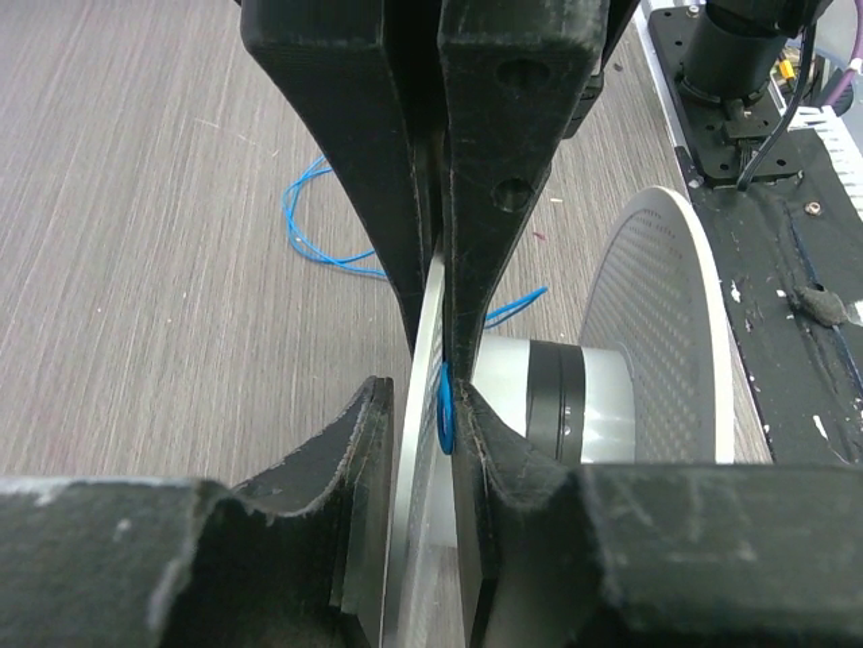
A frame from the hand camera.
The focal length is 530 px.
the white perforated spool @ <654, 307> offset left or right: 7 cm right
